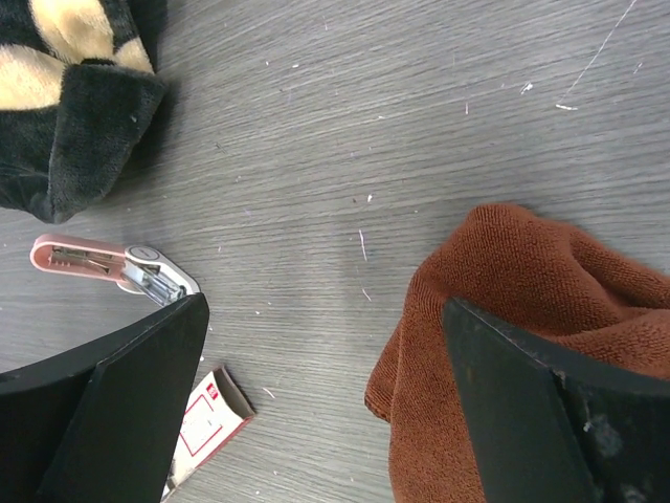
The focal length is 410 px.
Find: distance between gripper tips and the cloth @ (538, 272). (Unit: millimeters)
77
